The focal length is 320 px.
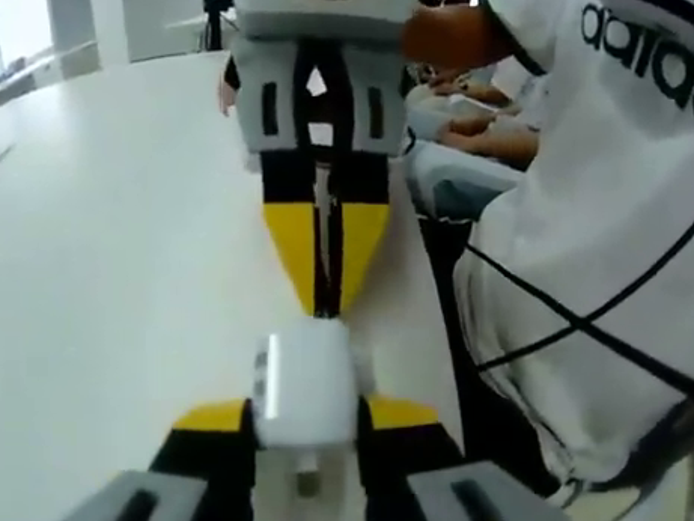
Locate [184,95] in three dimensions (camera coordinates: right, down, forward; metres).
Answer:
(-0.223, -0.236, 0.362)

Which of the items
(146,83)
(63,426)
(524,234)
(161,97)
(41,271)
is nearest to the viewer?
(63,426)

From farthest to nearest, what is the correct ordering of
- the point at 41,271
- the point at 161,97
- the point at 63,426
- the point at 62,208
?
the point at 161,97
the point at 62,208
the point at 41,271
the point at 63,426

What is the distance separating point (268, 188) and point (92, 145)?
0.306m

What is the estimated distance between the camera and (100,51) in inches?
91.71

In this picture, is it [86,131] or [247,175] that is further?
[86,131]

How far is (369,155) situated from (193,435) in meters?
0.126

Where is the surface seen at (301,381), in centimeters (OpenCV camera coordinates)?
(-1.3, 3.8, 9.4)

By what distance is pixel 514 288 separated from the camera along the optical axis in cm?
26.5

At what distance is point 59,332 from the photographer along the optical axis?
119 mm

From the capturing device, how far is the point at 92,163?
232mm

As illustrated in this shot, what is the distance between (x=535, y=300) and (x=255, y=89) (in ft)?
0.846

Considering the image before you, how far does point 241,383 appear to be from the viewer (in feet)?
0.416

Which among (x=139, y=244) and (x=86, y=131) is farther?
(x=86, y=131)

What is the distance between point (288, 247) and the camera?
12.7 cm

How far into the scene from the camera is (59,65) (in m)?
1.624

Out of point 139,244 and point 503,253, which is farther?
point 503,253

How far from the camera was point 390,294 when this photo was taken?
0.171 metres

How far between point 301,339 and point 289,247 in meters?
0.040

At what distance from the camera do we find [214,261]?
171mm

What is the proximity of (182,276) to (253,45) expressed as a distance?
128 millimetres

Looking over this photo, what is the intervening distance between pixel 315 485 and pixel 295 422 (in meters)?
0.042

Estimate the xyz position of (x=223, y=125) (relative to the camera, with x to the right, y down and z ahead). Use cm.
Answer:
(-12.6, -14.2, 29.4)
